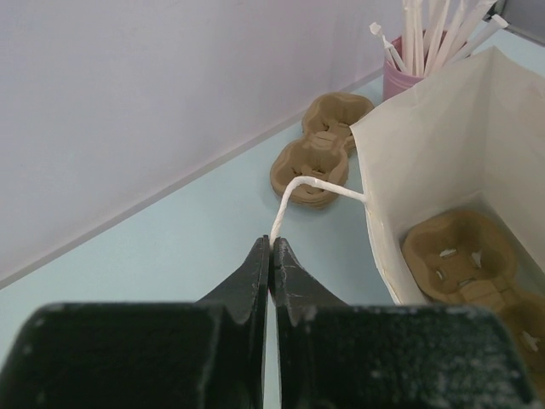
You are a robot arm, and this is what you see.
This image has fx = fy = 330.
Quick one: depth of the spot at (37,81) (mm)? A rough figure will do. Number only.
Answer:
410
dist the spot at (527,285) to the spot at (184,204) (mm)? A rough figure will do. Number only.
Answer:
495
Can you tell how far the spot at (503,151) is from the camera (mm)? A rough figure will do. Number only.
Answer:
280
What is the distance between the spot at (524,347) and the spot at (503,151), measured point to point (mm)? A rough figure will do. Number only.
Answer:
215
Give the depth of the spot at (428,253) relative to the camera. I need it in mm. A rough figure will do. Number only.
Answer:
408
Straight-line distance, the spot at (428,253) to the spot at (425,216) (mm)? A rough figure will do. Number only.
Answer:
48
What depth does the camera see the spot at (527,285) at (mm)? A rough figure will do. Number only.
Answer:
353
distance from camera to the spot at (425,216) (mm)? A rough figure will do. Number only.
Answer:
400
